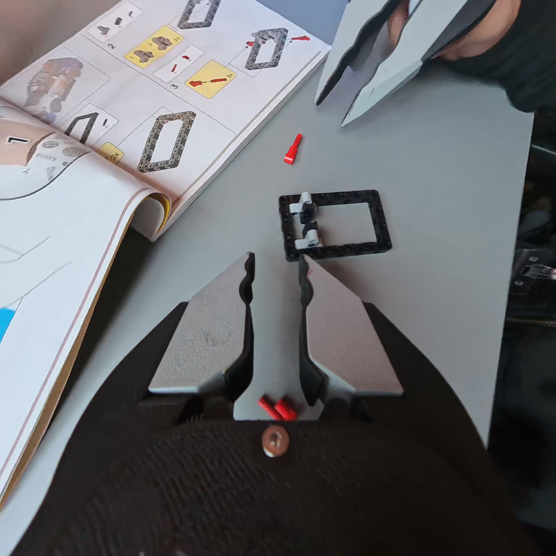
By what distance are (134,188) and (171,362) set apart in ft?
0.403

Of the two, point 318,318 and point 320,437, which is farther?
point 318,318

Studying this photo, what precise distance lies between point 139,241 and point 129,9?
0.246 m

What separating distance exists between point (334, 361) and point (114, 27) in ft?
1.162

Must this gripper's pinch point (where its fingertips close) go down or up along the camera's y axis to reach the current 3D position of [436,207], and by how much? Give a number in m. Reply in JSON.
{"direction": "up", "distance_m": 0.049}

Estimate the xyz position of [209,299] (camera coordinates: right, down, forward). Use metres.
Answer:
(-0.028, 0.009, 0.096)

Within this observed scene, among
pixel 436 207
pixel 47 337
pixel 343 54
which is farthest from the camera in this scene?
pixel 436 207

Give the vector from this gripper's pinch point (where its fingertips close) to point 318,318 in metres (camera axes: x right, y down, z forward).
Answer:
(0.016, 0.030, -0.065)

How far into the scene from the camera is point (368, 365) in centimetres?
7.0

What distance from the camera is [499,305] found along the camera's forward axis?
0.638 feet

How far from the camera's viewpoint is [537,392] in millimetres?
178

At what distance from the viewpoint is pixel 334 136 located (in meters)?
0.222

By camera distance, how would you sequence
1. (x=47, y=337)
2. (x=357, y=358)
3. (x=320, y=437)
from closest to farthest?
(x=320, y=437), (x=357, y=358), (x=47, y=337)

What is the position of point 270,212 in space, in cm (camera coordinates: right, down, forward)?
(-0.6, -5.6, 19.8)

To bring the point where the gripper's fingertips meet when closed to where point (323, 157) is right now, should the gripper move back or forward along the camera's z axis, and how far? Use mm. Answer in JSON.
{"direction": "forward", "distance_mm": 63}

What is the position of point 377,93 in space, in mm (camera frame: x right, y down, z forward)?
(80, -148, 187)

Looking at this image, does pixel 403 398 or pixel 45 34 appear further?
pixel 45 34

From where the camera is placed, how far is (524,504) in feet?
0.509

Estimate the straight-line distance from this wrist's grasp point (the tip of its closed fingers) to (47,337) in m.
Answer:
0.146

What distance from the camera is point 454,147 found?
0.759ft

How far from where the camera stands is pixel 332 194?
200 mm

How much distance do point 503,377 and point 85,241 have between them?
32.3cm

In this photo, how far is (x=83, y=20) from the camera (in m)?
0.230

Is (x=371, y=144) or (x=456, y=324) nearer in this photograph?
(x=456, y=324)

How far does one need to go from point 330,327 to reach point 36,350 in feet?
0.567

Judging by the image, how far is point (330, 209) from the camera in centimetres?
20.4

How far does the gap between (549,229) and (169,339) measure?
445mm
